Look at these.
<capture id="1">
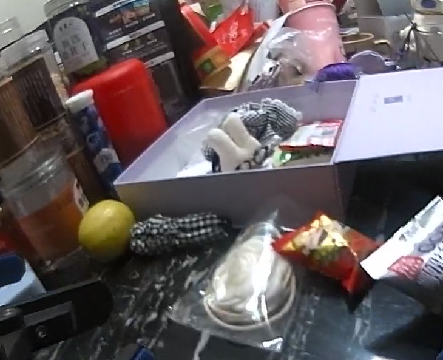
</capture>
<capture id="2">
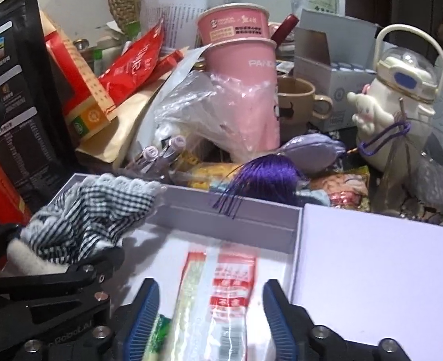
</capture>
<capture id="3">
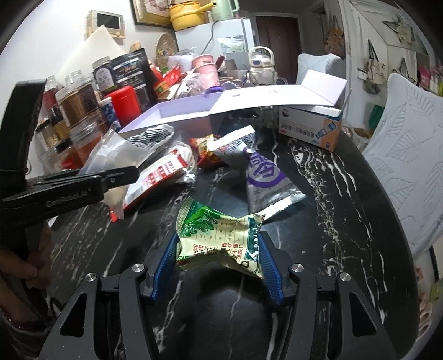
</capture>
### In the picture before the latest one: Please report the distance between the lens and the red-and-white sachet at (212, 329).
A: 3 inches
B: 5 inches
B

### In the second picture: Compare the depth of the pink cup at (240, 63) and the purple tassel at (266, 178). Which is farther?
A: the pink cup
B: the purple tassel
A

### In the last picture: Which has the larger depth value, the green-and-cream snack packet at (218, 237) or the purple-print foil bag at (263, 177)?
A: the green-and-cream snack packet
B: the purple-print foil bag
B

